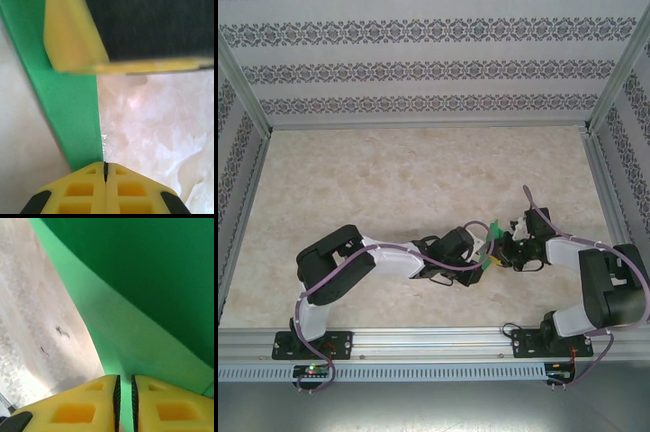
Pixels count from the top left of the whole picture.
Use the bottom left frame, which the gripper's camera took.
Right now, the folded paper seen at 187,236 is 6.4 centimeters from the gripper tips.
